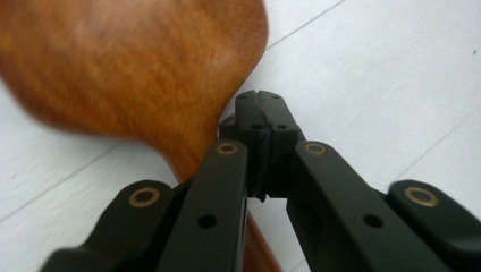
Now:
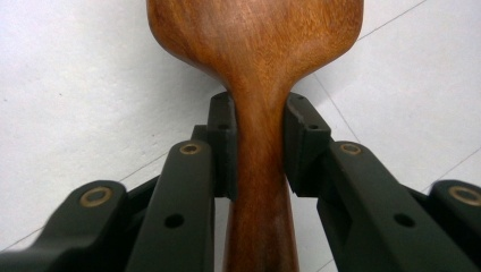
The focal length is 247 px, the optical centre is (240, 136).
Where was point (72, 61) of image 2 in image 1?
out of view
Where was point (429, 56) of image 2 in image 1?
[373, 53]
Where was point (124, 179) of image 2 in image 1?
out of view
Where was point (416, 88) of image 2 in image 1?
[358, 93]
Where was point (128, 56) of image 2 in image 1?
out of view
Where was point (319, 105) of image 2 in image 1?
hidden
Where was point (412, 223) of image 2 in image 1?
on the gripper
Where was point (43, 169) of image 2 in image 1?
out of view
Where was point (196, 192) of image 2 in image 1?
on the gripper
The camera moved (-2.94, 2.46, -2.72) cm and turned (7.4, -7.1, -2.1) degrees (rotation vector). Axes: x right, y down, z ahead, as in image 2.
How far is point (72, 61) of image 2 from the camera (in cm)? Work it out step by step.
In image 1: out of view, so can't triangulate
Estimated depth ~ 13.0 cm
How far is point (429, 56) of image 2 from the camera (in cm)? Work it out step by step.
In image 1: (373, 53)
Lens distortion: small
With the camera's turn undone = (373, 53) rotated by (-7.4, 7.1, 2.1) degrees = (413, 88)
Disparity in y = 88 - 56 = 32 px
Pixels from centre = 88 - 136 = -48 px
Depth = (focal length * move down - pixels from centre * move ahead) / disparity = (247 * 2.46 - (-48) * (-2.72)) / 32 = (607.62 - 130.56) / 32 = 477.06 / 32 = 14.9 cm
